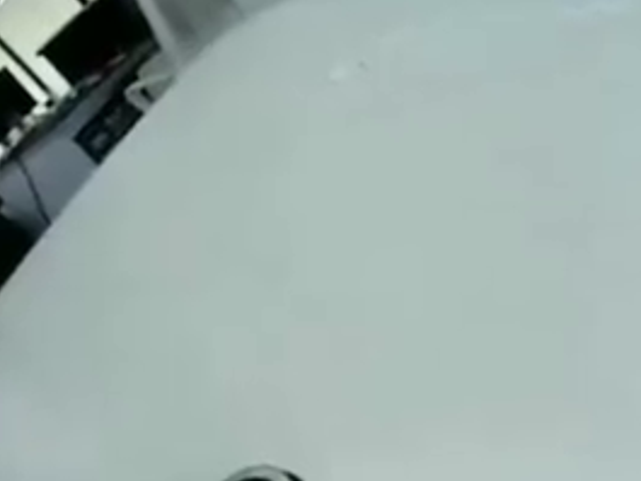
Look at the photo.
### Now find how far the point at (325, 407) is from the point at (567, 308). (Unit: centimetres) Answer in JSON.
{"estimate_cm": 10.9}

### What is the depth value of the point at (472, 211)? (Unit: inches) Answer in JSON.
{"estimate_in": 10.1}

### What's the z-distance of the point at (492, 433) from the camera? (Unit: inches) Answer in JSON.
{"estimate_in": 6.4}

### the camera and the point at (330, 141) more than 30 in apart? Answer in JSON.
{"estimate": false}

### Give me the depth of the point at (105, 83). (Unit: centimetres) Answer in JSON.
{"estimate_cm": 207.5}

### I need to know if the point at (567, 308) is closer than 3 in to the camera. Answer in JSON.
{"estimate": false}

